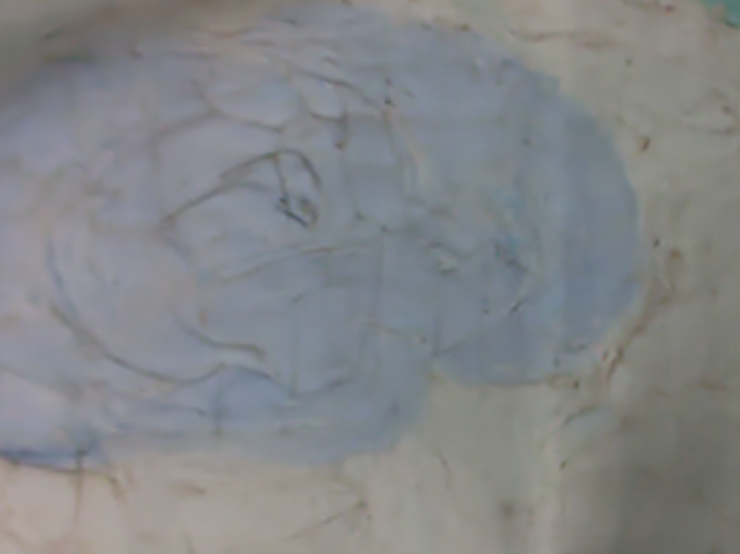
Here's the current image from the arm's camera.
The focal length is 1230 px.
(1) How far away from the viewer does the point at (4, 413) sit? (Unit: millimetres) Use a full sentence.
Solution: The point at (4, 413) sits 280 mm from the camera.
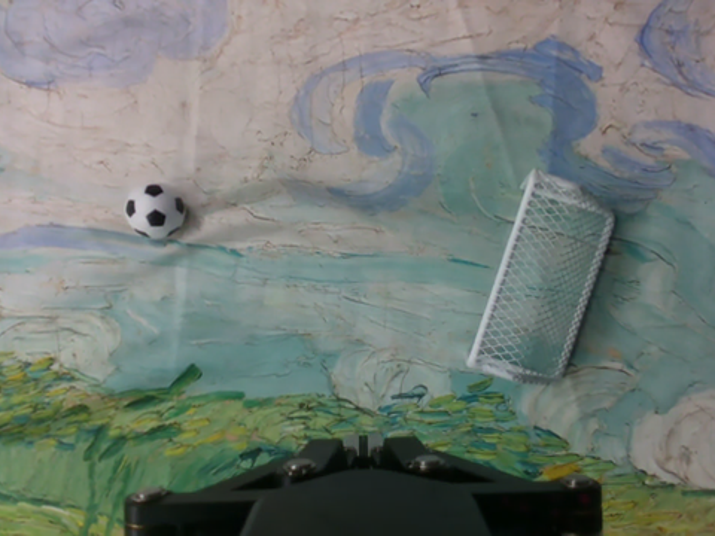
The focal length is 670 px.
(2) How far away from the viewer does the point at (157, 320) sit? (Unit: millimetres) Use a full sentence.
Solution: The point at (157, 320) sits 436 mm from the camera.
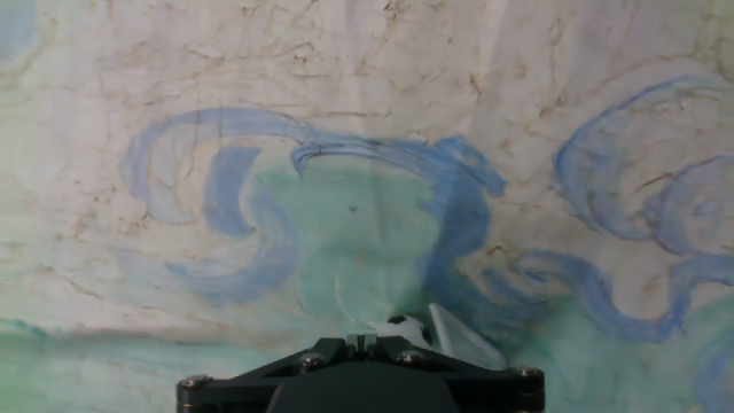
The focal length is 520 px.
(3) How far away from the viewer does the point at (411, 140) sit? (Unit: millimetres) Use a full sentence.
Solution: The point at (411, 140) sits 261 mm from the camera.
